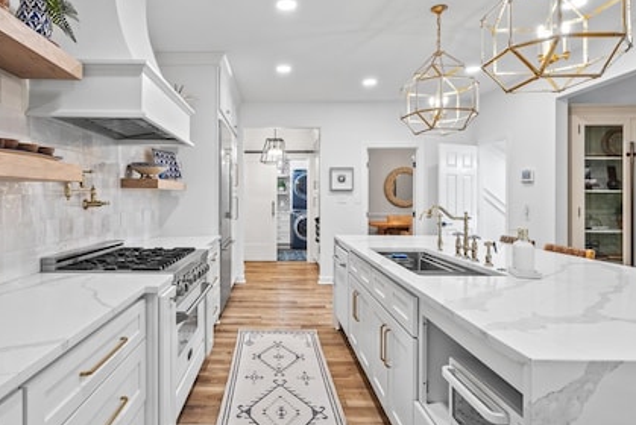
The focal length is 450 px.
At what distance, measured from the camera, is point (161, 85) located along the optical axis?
234 cm

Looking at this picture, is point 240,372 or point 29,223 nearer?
point 29,223

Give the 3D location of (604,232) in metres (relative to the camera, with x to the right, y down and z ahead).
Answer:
(3.05, 0.21, 5.32)

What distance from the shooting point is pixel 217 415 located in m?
2.50

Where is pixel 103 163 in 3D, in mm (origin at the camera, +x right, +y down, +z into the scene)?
(-1418, -328, 2799)

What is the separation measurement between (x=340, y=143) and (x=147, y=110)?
15.7ft

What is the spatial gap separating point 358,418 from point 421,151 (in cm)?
494

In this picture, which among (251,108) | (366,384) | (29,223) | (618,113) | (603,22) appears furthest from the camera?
(251,108)

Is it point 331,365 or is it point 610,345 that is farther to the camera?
point 331,365

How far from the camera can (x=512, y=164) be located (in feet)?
19.4

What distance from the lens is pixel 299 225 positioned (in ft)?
33.9

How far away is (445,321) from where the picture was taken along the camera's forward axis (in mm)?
1666

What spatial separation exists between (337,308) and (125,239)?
1.97 meters

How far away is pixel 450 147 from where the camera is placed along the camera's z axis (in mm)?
6556

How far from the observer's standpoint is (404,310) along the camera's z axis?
2090 millimetres

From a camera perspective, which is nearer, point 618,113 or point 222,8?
point 222,8

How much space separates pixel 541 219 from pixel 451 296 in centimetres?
415

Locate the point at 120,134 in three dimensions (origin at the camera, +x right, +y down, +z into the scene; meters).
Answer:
(-1.29, -0.51, 2.76)

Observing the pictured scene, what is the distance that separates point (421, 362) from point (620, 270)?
1.26 m

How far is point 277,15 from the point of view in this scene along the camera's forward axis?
3.42 m

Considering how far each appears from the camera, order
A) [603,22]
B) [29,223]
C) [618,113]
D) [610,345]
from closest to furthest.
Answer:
[610,345] → [29,223] → [603,22] → [618,113]

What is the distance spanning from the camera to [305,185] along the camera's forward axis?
10538 millimetres

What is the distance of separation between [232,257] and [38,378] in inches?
191
